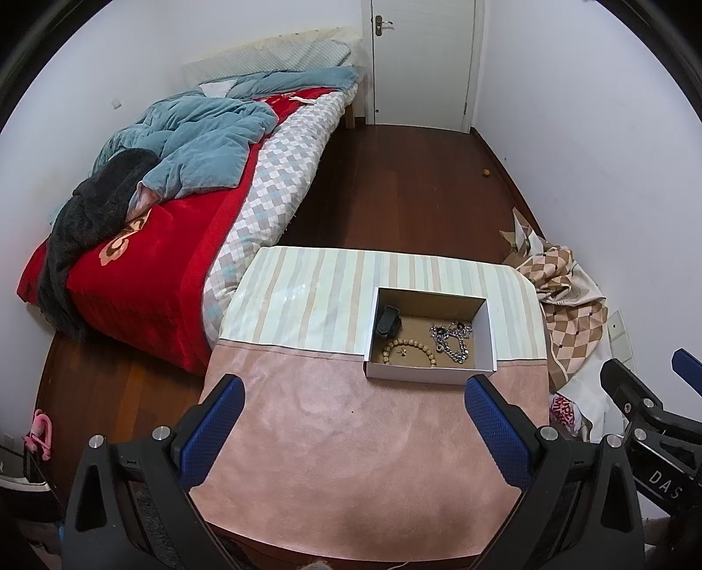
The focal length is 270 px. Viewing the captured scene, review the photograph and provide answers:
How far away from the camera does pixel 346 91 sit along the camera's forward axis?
4.268 ft

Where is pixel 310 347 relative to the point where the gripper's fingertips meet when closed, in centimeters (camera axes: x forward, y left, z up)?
(29.5, 6.9, -4.6)

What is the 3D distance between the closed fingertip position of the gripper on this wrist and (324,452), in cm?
27.5

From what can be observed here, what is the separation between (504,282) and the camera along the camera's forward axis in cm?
47.5

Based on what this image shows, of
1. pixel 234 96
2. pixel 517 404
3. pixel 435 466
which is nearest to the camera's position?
pixel 435 466

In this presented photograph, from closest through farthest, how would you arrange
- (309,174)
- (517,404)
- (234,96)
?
(517,404) → (309,174) → (234,96)

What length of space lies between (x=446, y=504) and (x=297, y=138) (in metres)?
1.08

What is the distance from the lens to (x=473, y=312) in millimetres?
415

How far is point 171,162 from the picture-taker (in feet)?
2.01

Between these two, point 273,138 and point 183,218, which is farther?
point 273,138

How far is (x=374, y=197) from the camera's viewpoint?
4.468ft

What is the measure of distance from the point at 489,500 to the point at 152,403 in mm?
1087

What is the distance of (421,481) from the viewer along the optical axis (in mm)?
301

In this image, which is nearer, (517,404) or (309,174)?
(517,404)

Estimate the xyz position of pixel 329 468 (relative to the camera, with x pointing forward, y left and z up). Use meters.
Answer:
(0.319, 0.033, -0.237)

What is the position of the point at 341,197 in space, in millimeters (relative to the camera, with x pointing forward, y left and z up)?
(1370, 64, 537)

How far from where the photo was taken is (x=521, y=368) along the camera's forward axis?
381 mm

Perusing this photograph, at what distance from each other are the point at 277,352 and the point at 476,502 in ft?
1.29

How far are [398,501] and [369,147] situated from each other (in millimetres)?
1965

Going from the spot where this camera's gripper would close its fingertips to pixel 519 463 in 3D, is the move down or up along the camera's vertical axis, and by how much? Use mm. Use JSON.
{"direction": "down", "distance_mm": 18}

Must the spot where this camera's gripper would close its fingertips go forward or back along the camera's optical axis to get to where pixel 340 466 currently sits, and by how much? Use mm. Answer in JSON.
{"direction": "forward", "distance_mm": 190}

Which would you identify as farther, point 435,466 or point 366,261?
point 366,261

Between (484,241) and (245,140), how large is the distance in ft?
3.62

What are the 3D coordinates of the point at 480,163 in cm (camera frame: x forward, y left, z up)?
(160.6, -91.6, 96.2)

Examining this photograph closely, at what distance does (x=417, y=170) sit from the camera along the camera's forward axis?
1526 millimetres

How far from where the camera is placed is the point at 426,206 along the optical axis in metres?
1.31

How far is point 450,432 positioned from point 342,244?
0.95m
